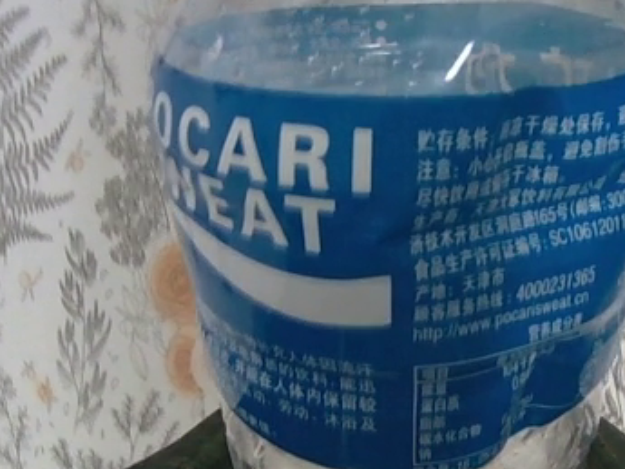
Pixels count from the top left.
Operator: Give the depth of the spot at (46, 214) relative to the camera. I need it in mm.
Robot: Roughly 414 mm from the viewpoint.
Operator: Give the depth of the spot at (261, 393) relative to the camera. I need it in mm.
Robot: Roughly 85 mm from the viewpoint.
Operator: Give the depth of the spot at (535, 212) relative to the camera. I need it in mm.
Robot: Roughly 69 mm from the viewpoint.
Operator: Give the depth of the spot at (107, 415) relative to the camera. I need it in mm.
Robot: Roughly 391 mm from the viewpoint.
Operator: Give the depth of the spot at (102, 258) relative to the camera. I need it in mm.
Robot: Roughly 396 mm from the viewpoint.
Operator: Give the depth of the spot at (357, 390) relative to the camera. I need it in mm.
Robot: Roughly 77 mm from the viewpoint.
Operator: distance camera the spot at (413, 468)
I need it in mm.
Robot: I'd say 82 mm.
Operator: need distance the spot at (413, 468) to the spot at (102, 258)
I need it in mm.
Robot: 338 mm or so.
